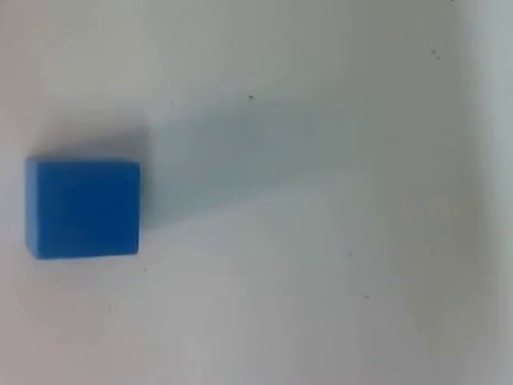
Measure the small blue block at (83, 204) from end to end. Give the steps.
Physical size ~ 2.8 cm
Edges: (83, 161), (83, 256)
Size in pixels = 256 - 161 = 95 px
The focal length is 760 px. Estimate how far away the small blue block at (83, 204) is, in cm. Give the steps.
Depth = focal length * physical size / size in pixels = 760 * 2.8 / 95 = 22.4 cm
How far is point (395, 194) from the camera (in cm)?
30.7
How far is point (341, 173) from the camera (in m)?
0.29
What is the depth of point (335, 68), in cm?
29.2
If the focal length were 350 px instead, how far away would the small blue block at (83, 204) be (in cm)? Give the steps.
Depth = focal length * physical size / size in pixels = 350 * 2.8 / 95 = 10.3 cm
